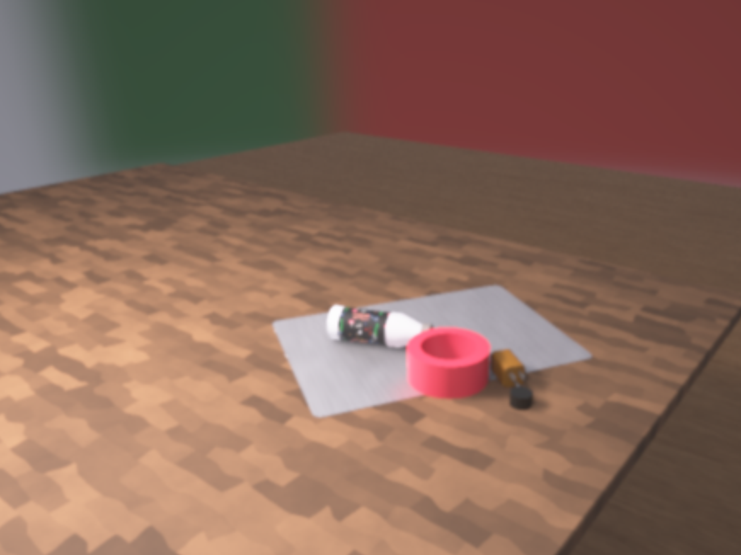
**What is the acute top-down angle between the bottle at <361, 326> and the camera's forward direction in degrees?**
69

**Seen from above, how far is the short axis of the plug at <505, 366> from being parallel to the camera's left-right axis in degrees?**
12

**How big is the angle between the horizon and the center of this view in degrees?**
22

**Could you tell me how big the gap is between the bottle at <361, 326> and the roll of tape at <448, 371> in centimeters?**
1.4

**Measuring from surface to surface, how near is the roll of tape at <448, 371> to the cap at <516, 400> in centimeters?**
4.3

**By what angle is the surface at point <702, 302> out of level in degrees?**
0

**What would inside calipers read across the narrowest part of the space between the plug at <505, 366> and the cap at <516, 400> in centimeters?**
1.0

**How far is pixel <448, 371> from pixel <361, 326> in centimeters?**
18.4

